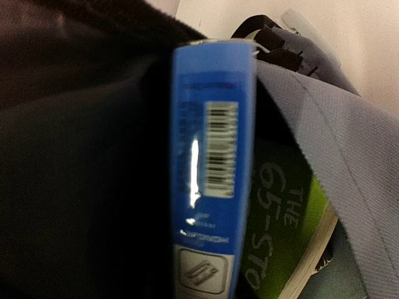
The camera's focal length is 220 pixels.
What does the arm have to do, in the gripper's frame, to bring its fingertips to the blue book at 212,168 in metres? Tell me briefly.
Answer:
About 0.002 metres right, 0.057 metres up and 0.011 metres back.
